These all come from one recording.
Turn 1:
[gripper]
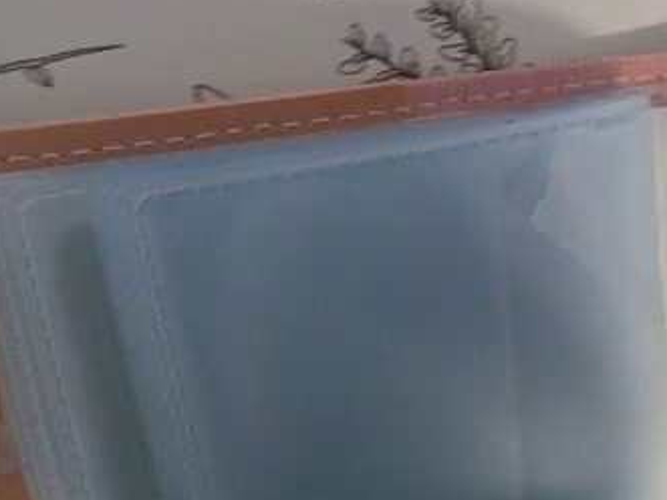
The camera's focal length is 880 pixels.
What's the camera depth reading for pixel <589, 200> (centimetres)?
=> 9.3 cm, roughly.
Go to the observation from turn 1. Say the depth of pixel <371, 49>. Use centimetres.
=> Looks like 10.0 cm.
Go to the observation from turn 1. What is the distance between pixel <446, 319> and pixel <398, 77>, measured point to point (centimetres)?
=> That's roughly 2.8 cm.
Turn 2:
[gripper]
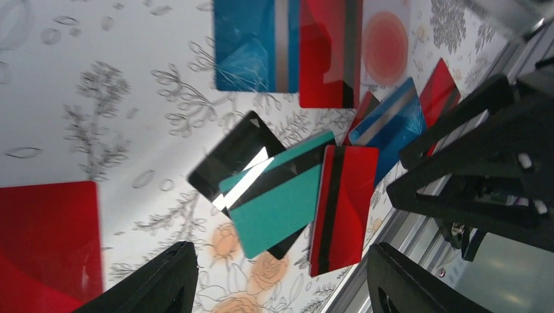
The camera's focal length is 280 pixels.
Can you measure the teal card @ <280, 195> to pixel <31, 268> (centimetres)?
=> Estimated: 12.3 cm.
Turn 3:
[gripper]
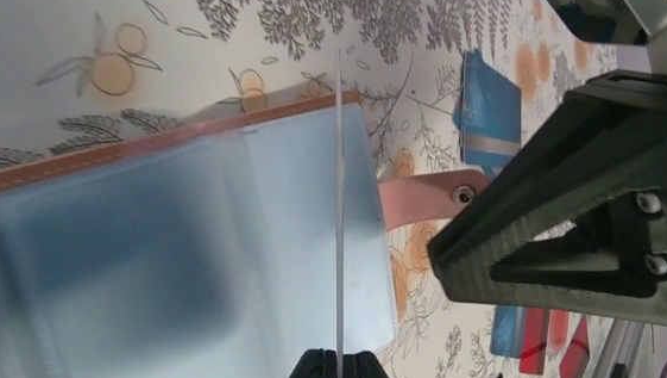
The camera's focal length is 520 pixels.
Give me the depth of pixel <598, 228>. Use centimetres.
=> About 17.8 cm from the camera.
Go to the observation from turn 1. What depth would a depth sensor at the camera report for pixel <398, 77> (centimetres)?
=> Depth: 10.1 cm.
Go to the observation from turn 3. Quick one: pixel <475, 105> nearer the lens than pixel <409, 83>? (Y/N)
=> N
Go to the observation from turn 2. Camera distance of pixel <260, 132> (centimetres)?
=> The depth is 16.6 cm.
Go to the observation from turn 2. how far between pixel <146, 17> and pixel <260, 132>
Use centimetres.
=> About 8.0 cm.
